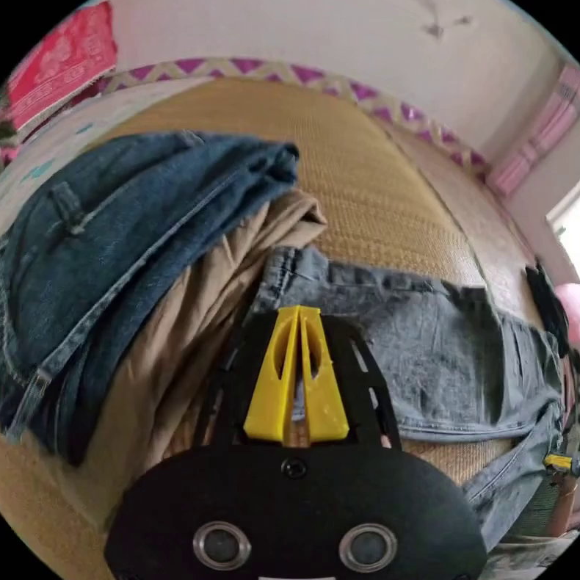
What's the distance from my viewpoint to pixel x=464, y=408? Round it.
0.18 meters
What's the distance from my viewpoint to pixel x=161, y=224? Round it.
0.14 meters
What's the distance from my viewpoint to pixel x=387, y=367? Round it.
0.19 meters
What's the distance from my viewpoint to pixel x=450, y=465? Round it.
0.14 meters
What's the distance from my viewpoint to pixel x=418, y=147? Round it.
0.91 meters
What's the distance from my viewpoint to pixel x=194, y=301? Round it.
0.15 meters
